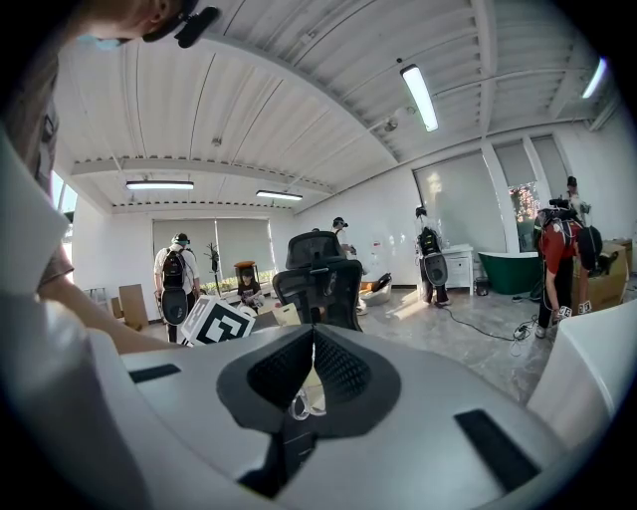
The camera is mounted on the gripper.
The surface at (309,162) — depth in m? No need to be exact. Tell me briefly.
2.7 m.
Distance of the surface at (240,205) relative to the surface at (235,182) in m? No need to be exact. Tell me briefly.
Best guess: 1.2 m.
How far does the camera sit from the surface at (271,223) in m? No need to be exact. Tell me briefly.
Approximately 4.4 m.
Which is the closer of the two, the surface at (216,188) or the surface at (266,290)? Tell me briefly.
The surface at (216,188), by the look of it.
